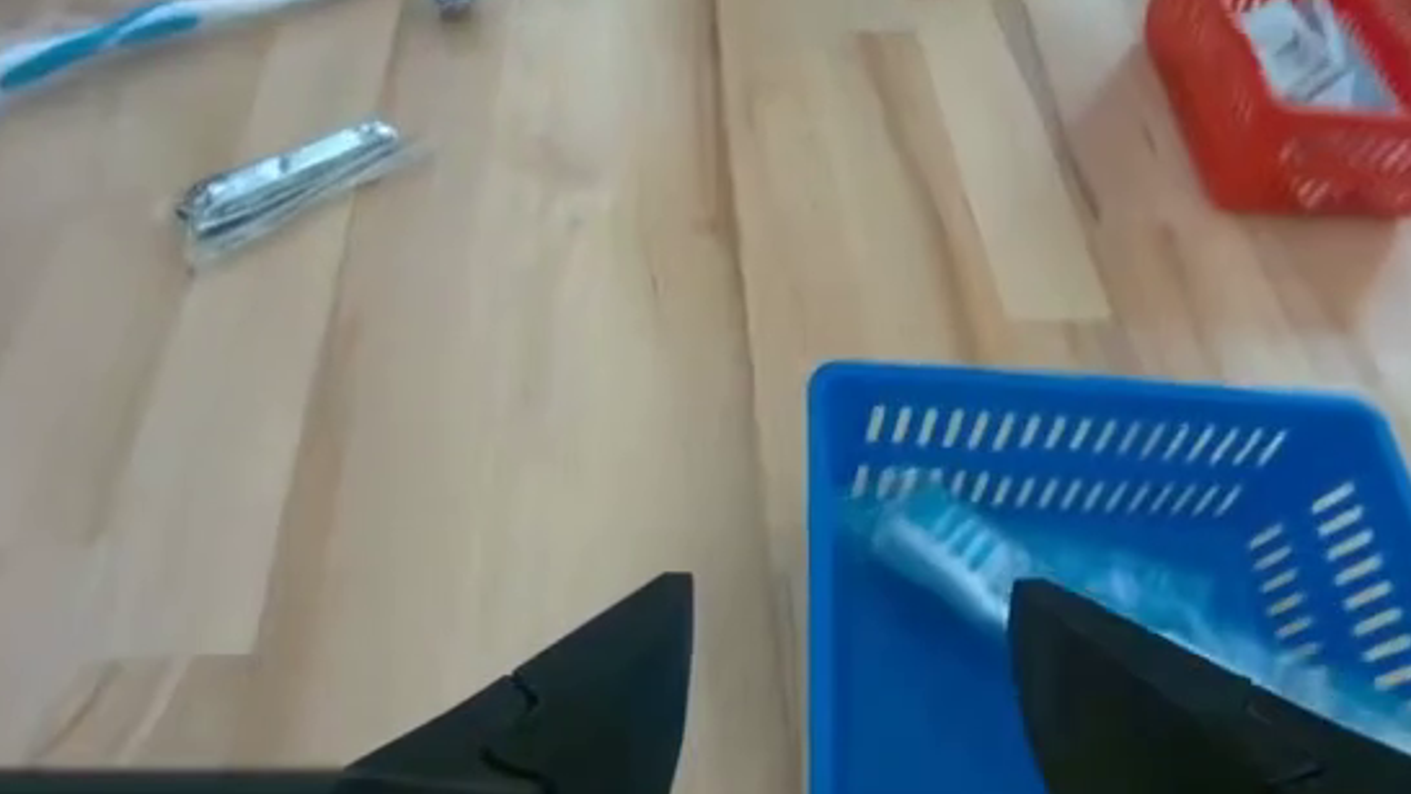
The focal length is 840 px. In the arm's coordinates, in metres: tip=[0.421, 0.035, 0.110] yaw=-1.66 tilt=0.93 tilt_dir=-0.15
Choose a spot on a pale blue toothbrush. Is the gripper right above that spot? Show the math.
Pale blue toothbrush: at (965, 547)
Going straight down, the gripper lands at: (817, 737)
Gap right in the image ≈ 0.041 m
Gap up in the image ≈ 0.055 m
Image right, in the arm's axes = (cos(yaw), sin(yaw)) = (cos(-1.66), sin(-1.66)) = (-0.089, -0.996)
Image up, in the arm's axes = (-sin(yaw), cos(yaw)) = (0.996, -0.089)
Move = gap right × image right + gap up × image up = 0.041 × (-0.089, -0.996) + 0.055 × (0.996, -0.089) = (0.051, -0.046) m
Target = tip + move = (0.421, 0.035) + (0.051, -0.046) = (0.472, -0.011) m
Distance to move = √(0.051² + (-0.046)²) = 0.069 m
Lined up (within 0.02 m)? 0.069 ≥ 0.02, so no
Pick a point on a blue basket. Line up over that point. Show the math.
Blue basket: at (861, 746)
Going straight down, the gripper lands at: (817, 737)
Gap right in the image ≈ 0.018 m
Gap up in the image ≈ 0.013 m
Image right, in the arm's axes = (cos(yaw), sin(yaw)) = (cos(-1.66), sin(-1.66)) = (-0.089, -0.996)
Image up, in the arm's axes = (-sin(yaw), cos(yaw)) = (0.996, -0.089)
Move = gap right × image right + gap up × image up = 0.018 × (-0.089, -0.996) + 0.013 × (0.996, -0.089) = (0.011, -0.019) m
Target = tip + move = (0.421, 0.035) + (0.011, -0.019) = (0.432, 0.016) m
Distance to move = √(0.011² + (-0.019)²) = 0.022 m
Lined up before the move (within 0.02 m)? 0.022 ≥ 0.02, so no
